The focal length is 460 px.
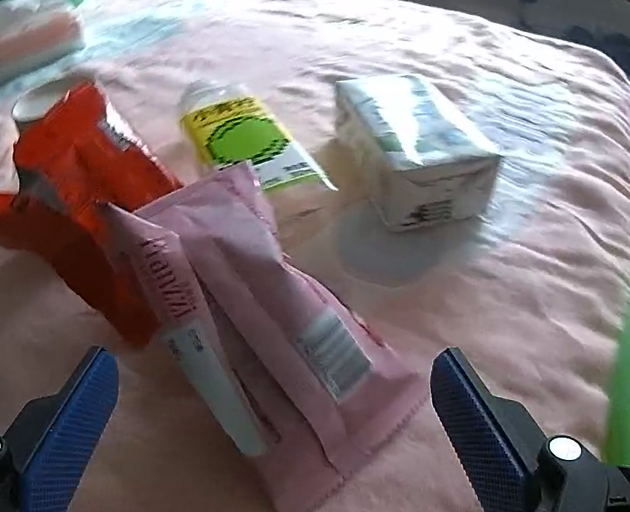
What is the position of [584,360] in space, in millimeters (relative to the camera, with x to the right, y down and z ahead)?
(124, 49, 181)

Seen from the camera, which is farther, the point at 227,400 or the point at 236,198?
the point at 236,198

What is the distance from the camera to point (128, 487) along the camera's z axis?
6.00 inches

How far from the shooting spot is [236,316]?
0.15 meters

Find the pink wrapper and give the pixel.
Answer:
(270, 337)

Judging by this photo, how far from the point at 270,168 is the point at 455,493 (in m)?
0.17

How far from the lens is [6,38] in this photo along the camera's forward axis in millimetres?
447

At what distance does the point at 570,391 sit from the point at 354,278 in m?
0.12

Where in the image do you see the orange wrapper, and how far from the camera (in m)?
(77, 196), 0.180 m

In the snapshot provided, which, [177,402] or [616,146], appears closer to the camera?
[177,402]

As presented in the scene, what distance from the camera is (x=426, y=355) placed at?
19.5 centimetres

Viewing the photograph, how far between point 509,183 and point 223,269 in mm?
205

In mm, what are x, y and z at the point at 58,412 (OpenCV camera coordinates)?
(-52, 33, 80)

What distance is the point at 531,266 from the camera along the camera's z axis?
224 millimetres

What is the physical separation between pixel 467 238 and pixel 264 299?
0.442 feet

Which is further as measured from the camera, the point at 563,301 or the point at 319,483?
the point at 563,301

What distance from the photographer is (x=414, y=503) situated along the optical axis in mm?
149

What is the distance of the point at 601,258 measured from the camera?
0.22 meters

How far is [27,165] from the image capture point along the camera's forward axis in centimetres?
16.7
